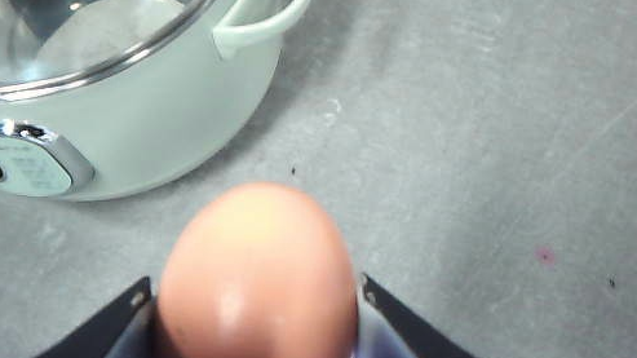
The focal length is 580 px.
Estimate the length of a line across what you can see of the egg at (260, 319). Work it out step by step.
Physical size ≈ 4.0 cm
Edge pixels: (155, 319), (355, 319)
Size in the image = 355 − 155 = 200 px
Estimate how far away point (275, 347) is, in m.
0.103
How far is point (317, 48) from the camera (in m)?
0.428
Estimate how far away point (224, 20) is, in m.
0.295
